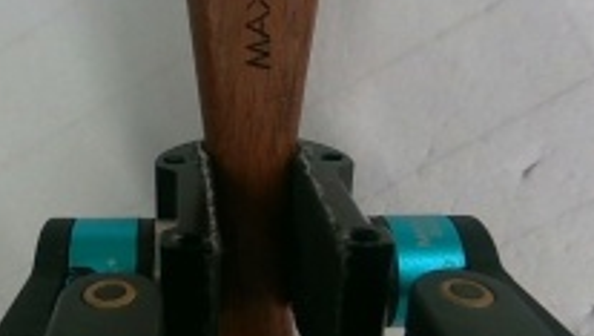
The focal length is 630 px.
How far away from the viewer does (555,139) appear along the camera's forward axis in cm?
11.8

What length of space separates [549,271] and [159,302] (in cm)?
8.1

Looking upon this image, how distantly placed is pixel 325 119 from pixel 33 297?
62 millimetres

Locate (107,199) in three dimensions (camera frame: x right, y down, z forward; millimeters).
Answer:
(-36, 6, 114)

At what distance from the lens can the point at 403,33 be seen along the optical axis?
0.377ft

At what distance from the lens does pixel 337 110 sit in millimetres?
115

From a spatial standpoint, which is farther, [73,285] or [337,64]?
[337,64]

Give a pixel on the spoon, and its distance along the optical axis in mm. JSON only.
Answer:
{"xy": [259, 1], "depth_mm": 82}

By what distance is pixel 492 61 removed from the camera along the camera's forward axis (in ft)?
0.381

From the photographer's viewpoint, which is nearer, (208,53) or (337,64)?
(208,53)

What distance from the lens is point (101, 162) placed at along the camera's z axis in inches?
4.47

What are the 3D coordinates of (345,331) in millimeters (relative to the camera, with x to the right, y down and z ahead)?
(5, 19, 76)

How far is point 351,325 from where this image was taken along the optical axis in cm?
7.6

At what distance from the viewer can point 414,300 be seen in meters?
0.073

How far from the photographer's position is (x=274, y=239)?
9.3 centimetres

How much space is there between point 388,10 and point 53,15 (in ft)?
0.200

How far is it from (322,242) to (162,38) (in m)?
0.054

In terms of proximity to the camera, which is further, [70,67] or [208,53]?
[70,67]
